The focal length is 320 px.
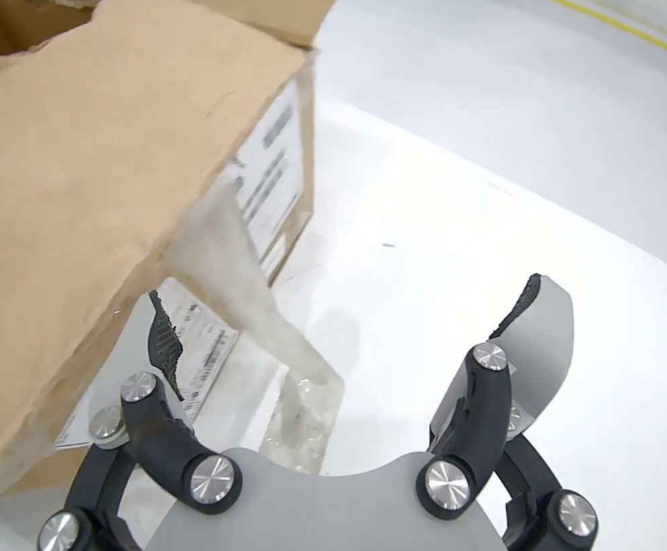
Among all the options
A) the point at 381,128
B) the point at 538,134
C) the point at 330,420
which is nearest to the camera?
the point at 330,420

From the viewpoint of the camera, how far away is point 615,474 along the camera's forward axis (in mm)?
238

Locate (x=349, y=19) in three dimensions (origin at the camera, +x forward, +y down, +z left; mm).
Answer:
(1551, -1288, -66)

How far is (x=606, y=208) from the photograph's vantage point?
114.5 cm

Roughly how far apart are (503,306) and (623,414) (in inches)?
5.16

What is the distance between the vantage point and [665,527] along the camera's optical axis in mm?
221

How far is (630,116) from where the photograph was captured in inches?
54.00

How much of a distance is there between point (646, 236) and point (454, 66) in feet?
3.55

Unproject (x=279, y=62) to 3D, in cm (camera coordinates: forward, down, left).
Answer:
(16.2, -11.0, 3.0)

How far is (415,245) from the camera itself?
31.2 centimetres

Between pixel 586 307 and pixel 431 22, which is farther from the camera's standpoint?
pixel 431 22

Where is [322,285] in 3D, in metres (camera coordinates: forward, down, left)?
(0.295, 0.011, 0.015)

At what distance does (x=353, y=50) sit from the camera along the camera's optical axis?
1444 mm

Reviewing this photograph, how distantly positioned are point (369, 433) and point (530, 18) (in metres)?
2.37

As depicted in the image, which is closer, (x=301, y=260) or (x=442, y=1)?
(x=301, y=260)

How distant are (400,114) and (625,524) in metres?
1.35

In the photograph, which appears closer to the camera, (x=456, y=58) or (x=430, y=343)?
(x=430, y=343)

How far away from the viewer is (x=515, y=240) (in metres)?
0.32

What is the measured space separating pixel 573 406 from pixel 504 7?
230.5 cm

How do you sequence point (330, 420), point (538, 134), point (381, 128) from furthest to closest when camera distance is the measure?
1. point (538, 134)
2. point (381, 128)
3. point (330, 420)

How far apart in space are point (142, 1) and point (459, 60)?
1691mm

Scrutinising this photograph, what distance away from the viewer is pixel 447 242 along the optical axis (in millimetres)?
314

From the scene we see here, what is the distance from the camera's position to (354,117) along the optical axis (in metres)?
0.38
